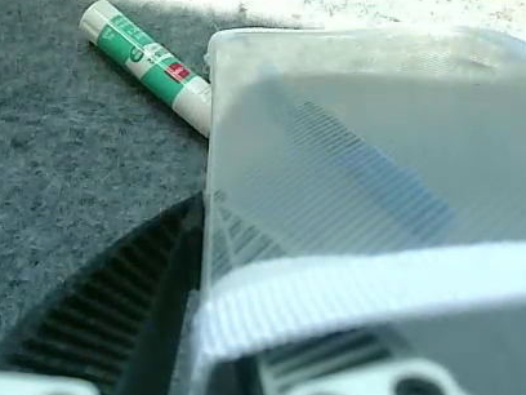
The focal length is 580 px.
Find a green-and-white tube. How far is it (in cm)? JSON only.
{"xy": [147, 63], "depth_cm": 26.1}
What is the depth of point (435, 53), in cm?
24.6
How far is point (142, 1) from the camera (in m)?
0.286
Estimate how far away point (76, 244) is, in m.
0.265
